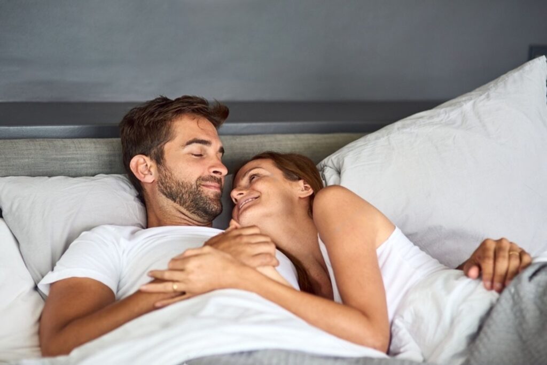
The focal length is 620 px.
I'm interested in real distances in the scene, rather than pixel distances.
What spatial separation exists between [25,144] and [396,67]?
1.77m

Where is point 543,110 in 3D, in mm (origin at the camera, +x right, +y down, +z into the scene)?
(936, -248, 2135)

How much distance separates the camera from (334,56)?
9.39 feet

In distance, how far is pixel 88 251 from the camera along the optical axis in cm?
163

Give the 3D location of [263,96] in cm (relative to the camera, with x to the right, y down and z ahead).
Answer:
(-4, -39, 276)

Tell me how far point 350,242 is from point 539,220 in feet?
2.84

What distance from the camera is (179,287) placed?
4.60 ft

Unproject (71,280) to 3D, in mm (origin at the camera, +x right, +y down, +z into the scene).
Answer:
(-506, 247, 1546)

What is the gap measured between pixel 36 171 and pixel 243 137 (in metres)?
0.74

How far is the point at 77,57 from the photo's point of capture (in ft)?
7.86

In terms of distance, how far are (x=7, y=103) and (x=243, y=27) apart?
101cm

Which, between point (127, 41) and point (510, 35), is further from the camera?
point (510, 35)

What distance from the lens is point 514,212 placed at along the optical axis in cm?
197

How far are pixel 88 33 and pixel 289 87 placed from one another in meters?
0.90

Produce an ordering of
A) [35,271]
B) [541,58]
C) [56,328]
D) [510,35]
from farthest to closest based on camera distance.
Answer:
[510,35] > [541,58] > [35,271] > [56,328]

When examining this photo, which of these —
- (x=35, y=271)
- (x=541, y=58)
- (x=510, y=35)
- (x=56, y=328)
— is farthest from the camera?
(x=510, y=35)

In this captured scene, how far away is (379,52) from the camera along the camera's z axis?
9.68 ft

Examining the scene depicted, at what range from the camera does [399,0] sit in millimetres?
2938

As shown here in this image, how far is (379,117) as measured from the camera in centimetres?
270

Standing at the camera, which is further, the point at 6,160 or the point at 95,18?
the point at 95,18

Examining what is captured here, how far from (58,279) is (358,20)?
1906 millimetres

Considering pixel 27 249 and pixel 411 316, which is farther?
pixel 27 249

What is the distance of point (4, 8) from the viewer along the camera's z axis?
2270 millimetres
